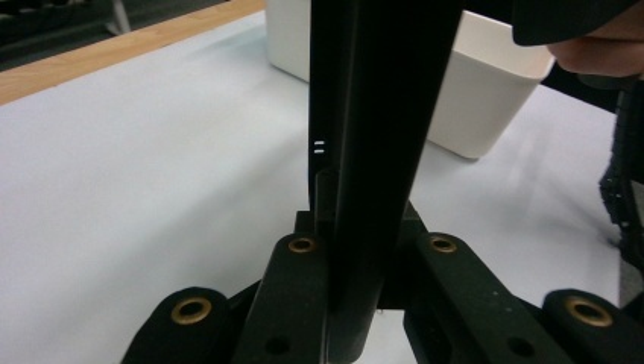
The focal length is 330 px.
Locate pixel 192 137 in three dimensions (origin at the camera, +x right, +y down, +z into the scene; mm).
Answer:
(-117, -41, 296)

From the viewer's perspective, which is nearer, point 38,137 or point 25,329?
point 25,329

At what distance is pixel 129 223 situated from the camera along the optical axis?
230 millimetres

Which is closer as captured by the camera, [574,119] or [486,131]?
[486,131]

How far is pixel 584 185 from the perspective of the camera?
0.317 meters

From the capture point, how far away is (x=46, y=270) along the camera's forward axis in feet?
0.659

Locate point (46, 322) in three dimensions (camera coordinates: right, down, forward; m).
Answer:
(-0.153, 0.078, 0.182)

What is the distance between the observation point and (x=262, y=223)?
24.3cm

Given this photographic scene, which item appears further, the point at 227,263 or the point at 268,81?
the point at 268,81

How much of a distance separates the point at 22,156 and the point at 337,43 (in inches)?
10.62

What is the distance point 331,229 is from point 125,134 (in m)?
0.275

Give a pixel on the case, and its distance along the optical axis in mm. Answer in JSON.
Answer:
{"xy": [372, 152], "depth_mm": 54}

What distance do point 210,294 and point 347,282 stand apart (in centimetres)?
2.9

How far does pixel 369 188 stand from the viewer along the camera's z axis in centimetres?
5.8

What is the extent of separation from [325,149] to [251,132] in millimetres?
139

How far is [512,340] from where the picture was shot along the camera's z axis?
5.1 centimetres

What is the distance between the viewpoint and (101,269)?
0.675 feet

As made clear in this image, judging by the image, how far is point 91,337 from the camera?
18.0 centimetres
